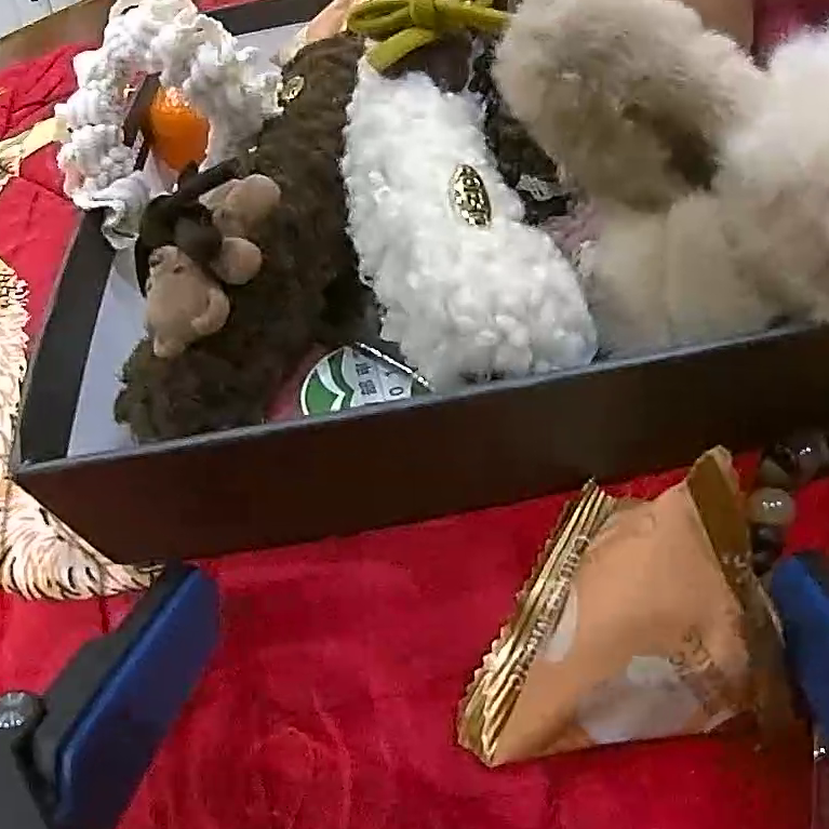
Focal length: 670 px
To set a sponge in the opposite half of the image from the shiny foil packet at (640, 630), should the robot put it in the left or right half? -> Left.
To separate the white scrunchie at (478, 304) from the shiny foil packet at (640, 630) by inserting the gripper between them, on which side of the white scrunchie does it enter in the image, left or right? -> Right.
